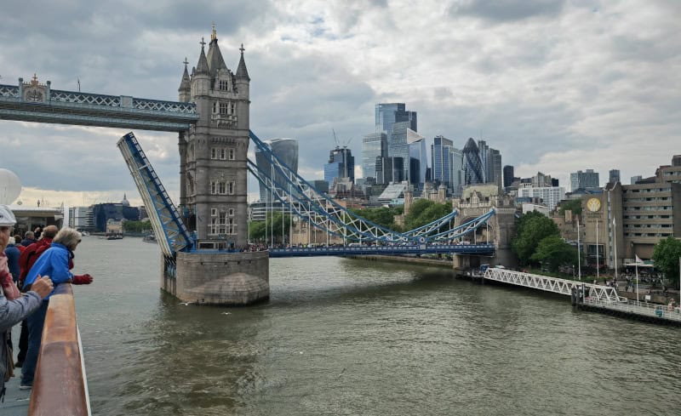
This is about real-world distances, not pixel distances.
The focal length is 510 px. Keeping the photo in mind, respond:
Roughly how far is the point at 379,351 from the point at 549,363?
9079 millimetres

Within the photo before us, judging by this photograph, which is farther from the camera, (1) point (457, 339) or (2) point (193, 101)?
(2) point (193, 101)

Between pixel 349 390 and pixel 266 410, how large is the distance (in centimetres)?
411

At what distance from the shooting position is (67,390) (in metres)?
2.83

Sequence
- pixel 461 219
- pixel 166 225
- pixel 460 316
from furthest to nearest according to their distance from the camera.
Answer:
pixel 461 219, pixel 166 225, pixel 460 316

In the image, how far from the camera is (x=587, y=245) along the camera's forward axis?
217ft

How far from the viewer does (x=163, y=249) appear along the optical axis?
48.6 metres

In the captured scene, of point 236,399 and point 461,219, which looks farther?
point 461,219

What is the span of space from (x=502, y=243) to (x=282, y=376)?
50.5m

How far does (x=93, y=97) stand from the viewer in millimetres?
44094

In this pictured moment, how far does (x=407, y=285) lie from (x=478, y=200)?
25.1m

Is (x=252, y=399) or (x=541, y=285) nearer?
(x=252, y=399)

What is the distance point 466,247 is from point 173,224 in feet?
122

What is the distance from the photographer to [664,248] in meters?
45.3

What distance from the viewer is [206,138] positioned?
154 feet

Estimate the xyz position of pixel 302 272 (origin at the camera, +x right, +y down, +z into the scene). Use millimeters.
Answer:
(-5528, 9441, 74125)

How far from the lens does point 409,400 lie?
2183 centimetres

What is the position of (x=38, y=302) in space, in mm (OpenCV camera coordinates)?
(-2259, 707, 3803)

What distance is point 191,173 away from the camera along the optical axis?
49.4 meters

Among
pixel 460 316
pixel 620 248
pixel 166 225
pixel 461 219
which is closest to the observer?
pixel 460 316

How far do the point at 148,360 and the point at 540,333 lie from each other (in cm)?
2452

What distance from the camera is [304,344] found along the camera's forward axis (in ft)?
99.9

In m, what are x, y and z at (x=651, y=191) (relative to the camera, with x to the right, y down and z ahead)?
(37.86, -1.97, 61.81)
